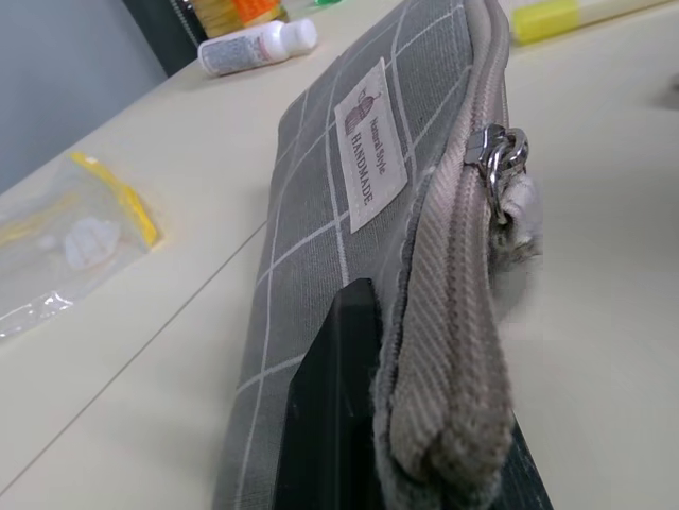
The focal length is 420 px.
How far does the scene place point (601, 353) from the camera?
0.119 meters

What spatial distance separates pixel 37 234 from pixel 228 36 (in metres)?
0.281

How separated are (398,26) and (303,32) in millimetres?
321

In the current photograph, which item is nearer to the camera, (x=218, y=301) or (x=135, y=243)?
(x=218, y=301)

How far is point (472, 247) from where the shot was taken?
65 millimetres

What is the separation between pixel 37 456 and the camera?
6.88 inches

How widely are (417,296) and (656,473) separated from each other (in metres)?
0.082

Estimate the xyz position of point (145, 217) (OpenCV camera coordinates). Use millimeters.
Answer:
(-132, -27, 284)

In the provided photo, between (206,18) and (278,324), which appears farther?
(206,18)

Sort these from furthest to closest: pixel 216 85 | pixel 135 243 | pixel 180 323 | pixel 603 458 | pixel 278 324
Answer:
pixel 216 85 > pixel 135 243 > pixel 180 323 > pixel 278 324 > pixel 603 458

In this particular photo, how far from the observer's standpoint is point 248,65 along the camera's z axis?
454 mm

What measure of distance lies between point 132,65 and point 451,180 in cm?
94.5

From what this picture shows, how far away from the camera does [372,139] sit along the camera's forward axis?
12.7 cm

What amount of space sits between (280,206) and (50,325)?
0.177 m

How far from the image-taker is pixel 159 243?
0.867ft

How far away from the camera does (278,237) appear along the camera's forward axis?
0.154 metres

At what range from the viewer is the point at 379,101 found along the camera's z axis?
0.435 feet

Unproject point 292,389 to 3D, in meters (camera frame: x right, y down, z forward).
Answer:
(-0.008, 0.022, 0.070)

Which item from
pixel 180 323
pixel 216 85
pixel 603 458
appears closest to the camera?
pixel 603 458

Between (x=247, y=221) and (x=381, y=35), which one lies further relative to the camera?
(x=247, y=221)

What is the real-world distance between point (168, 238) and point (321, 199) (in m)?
0.162

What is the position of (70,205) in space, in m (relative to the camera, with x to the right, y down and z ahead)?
(-0.214, -0.040, 0.330)

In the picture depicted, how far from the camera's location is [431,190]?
0.073 metres
